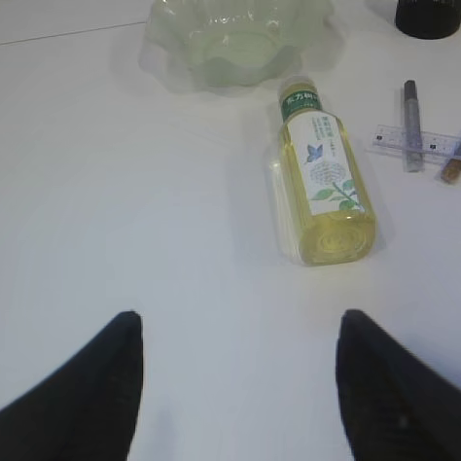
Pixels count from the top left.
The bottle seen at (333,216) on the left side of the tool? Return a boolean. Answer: false
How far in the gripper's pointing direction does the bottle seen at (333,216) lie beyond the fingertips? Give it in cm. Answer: 24.2 centimetres
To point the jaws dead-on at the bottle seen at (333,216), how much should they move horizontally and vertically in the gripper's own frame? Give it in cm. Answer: right by 7.5 centimetres; down by 5.8 centimetres
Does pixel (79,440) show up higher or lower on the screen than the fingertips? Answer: lower
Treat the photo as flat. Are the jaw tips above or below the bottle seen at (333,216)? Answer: below
